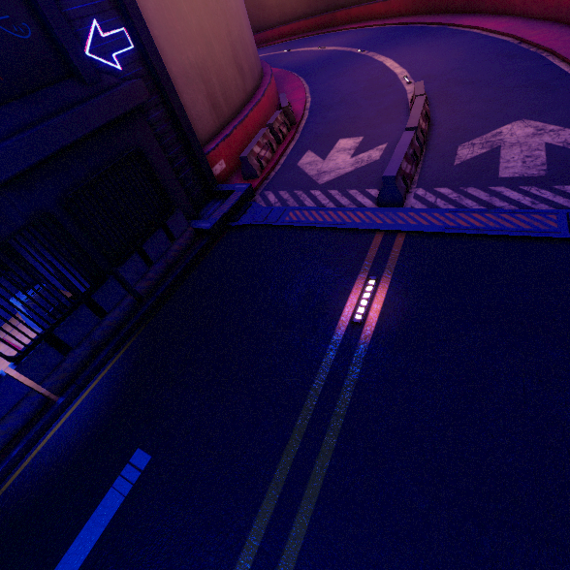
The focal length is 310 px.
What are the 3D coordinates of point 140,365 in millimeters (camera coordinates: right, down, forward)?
(-3060, 1704, 6461)

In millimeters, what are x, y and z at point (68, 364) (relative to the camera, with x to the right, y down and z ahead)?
(-4525, 1668, 6354)

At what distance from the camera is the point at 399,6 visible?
84.9ft

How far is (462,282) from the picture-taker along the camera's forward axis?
19.0 feet

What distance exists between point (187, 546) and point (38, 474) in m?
3.29

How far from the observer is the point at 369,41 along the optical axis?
23348 millimetres

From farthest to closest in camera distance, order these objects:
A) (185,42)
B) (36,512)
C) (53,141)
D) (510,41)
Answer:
(510,41) > (185,42) > (53,141) > (36,512)

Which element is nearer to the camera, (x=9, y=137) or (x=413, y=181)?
(x=9, y=137)

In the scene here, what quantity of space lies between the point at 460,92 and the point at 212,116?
9486 mm

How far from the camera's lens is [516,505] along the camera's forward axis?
11.6 feet

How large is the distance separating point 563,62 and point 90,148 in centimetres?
1578

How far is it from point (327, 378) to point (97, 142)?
7.32m

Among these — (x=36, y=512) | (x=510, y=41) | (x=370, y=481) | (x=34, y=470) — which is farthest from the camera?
(x=510, y=41)

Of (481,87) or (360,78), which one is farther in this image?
(360,78)

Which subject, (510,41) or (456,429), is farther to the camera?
(510,41)

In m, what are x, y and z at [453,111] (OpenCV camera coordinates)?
(5.84, -6.03, 10.91)

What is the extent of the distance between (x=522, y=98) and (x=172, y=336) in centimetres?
1293

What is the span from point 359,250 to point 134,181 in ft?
18.5

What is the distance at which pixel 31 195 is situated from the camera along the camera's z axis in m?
6.15

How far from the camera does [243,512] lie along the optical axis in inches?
163

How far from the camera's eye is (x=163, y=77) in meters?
8.52

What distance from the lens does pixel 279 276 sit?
7263 mm

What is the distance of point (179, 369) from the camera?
6106 millimetres
